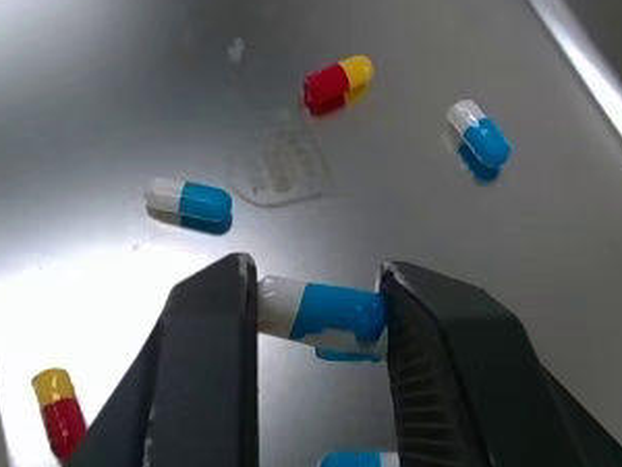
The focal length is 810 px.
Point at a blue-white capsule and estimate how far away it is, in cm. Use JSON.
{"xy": [477, 131], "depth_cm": 19.7}
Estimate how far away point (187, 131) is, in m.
0.20
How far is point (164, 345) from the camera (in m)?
0.08
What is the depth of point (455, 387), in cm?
7.1
